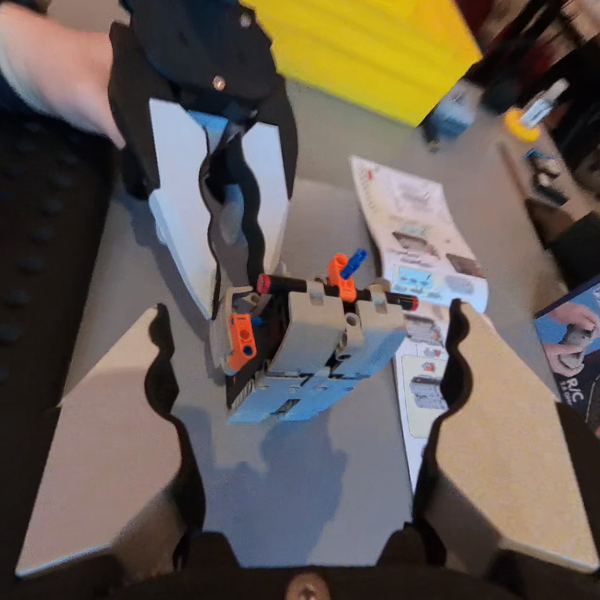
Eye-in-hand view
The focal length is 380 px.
<question>Depth estimate for the spot at (117, 329), please. A rough figure will do.</question>
<answer>24 centimetres.</answer>
<question>Tell me the distance between the camera and the spot at (220, 333). A rough figure will do.</question>
<answer>19 centimetres.</answer>
<question>Depth of the spot at (91, 10) from the viewer? A rough figure will do.</question>
<answer>39 centimetres.</answer>
<question>Depth comparison between the spot at (35, 509) and the spot at (370, 178): which is farther?</question>
<answer>The spot at (370, 178).</answer>
<question>How distant is the spot at (117, 329) from the spot at (220, 333)? A rough figure will do.</question>
<answer>8 centimetres.</answer>
